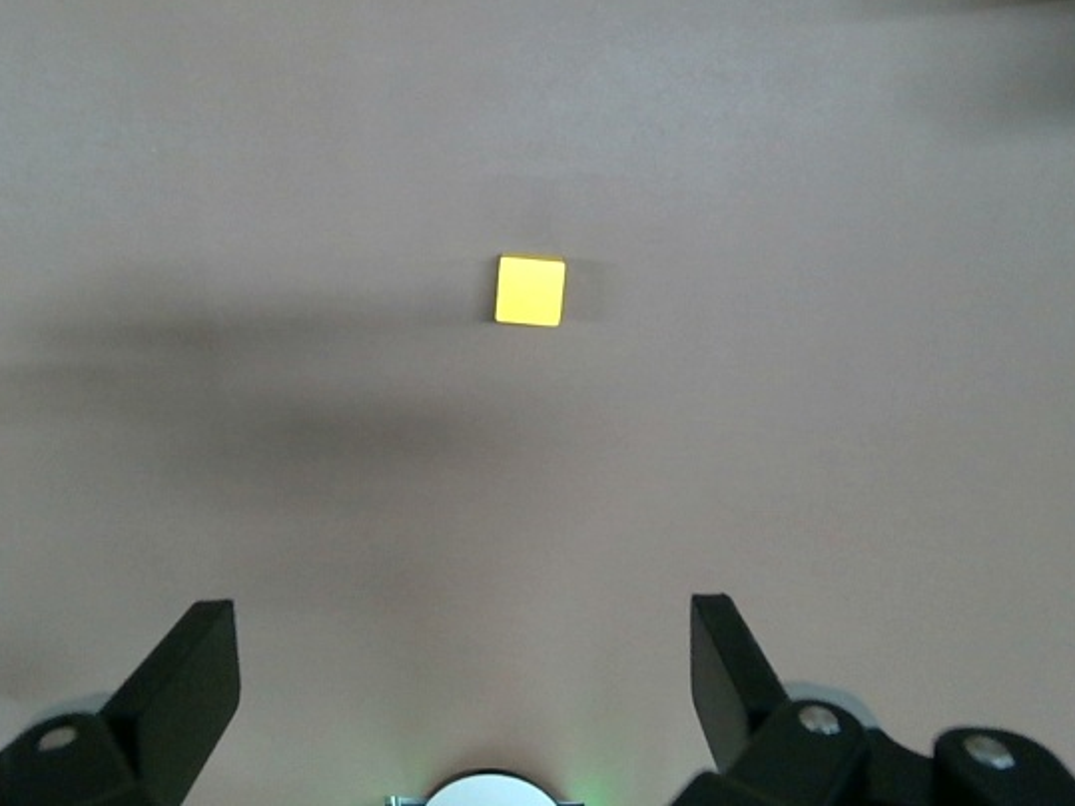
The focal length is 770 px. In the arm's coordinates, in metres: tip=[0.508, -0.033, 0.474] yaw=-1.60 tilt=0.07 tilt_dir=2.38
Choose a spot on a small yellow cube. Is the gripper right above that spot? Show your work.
Small yellow cube: at (531, 282)
Going straight down, the gripper lands at: (522, 313)
Error right in the picture ~ 0.006 m
Error up in the picture ~ 0.024 m
Picture right, in the arm's axes = (cos(yaw), sin(yaw)) = (cos(-1.60), sin(-1.60)) = (-0.029, -1.000)
Picture up, in the arm's axes = (-sin(yaw), cos(yaw)) = (1.000, -0.029)
Move = error right * picture right + error up * picture up = 0.006 * (-0.029, -1.000) + 0.024 * (1.000, -0.029) = (0.024, -0.007) m
Target = tip + move = (0.508, -0.033) + (0.024, -0.007) = (0.532, -0.040) m
Distance to move = sqrt(0.024**2 + (-0.007)**2) = 0.025 m
Lined up (within 0.02 m)? 0.025 >= 0.02, so no
